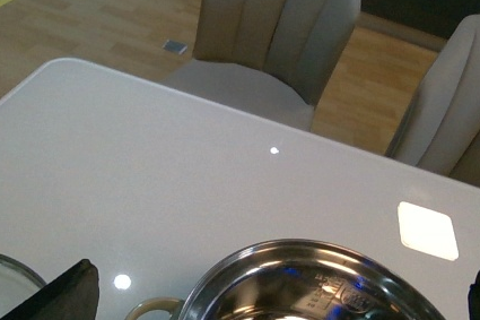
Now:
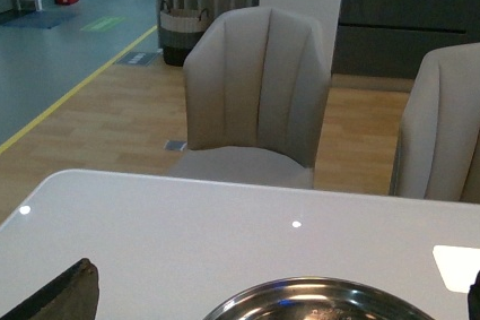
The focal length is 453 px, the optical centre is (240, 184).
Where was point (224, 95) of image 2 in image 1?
[242, 8]
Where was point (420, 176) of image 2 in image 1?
[421, 142]
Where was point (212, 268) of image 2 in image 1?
[211, 198]
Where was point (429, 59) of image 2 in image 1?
[467, 24]
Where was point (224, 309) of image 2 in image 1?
[235, 257]
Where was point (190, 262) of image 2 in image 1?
[189, 187]
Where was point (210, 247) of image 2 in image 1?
[211, 174]
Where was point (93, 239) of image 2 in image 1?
[87, 143]
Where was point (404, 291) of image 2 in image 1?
[393, 259]
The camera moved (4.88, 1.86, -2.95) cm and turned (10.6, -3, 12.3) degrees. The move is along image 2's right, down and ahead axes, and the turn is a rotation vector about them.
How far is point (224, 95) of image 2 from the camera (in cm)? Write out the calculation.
In image 1: (242, 8)
Lens distortion: small
With the camera's turn undone = (242, 8) rotated by (-10.6, 3, -12.3) degrees = (238, 99)
Shift in x = 238 − 224 = 14 px
Pixels from centre = 238 − 240 = -2 px
Depth = (focal length × move right − pixels from centre × move ahead) / shift = (453 × 4.88 − (-2) × (-2.95)) / 14 = (2210.64 − 5.9) / 14 = 2204.74 / 14 = 157.5 cm
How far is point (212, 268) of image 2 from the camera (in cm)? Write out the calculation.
In image 1: (211, 198)
Lens distortion: small
With the camera's turn undone = (211, 198) rotated by (-10.6, 3, -12.3) degrees = (247, 286)
Shift in x = 247 − 212 = 35 px
Pixels from centre = 247 − 240 = 7 px
Depth = (focal length × move right − pixels from centre × move ahead) / shift = (453 × 4.88 − 7 × (-2.95)) / 35 = (2210.64 − (-20.65)) / 35 = 2231.29 / 35 = 63.8 cm
